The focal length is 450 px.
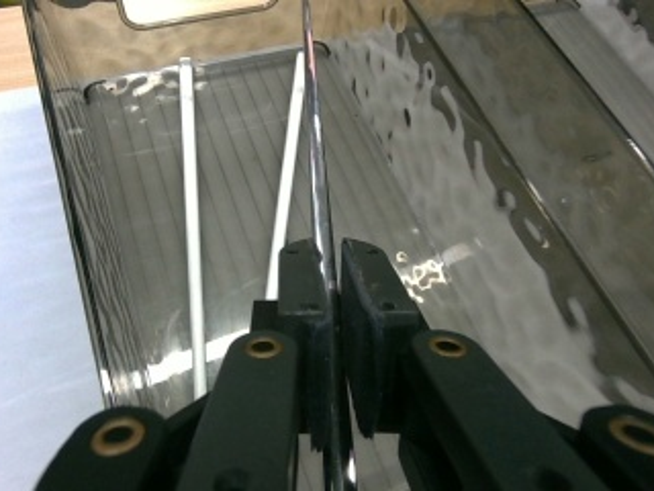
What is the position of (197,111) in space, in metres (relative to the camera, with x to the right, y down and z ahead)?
(-0.073, -0.075, 0.243)

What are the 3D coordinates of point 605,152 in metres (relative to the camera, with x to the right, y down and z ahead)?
(0.113, -0.038, 0.189)

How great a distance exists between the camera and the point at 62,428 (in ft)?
0.550

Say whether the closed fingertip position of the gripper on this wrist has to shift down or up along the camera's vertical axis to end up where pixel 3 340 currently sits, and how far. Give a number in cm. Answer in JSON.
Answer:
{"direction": "down", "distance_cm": 3.3}

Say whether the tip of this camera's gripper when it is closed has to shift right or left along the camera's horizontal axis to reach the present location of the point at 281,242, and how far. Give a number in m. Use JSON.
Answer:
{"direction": "left", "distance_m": 0.023}

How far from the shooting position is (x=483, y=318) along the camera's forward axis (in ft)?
0.717

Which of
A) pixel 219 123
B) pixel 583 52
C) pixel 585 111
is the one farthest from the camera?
pixel 583 52

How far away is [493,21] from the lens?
0.222m

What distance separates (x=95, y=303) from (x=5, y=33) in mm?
257

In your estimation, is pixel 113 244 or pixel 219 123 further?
pixel 219 123

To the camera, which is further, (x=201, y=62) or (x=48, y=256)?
(x=201, y=62)

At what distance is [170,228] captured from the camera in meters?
0.210

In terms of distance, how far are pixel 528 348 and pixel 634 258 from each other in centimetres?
5.8

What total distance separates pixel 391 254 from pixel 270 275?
0.062 meters

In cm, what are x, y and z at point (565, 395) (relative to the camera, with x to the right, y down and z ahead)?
(10.7, 6.8, 20.8)

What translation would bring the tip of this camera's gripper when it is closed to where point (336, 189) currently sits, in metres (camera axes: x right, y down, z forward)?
(0.004, -0.037, 0.122)

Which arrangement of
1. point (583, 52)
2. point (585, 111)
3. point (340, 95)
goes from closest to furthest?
1. point (585, 111)
2. point (340, 95)
3. point (583, 52)

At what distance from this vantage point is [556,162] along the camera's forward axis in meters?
0.212

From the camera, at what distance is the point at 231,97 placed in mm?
251

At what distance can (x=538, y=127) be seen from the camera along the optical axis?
216 millimetres

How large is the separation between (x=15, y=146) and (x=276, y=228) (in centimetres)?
14.3

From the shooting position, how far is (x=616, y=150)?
184 mm

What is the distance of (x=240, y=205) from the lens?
22.2cm

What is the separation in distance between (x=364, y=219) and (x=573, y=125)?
100mm

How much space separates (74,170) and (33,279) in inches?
2.85

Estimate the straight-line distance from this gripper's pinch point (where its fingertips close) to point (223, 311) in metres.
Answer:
0.099
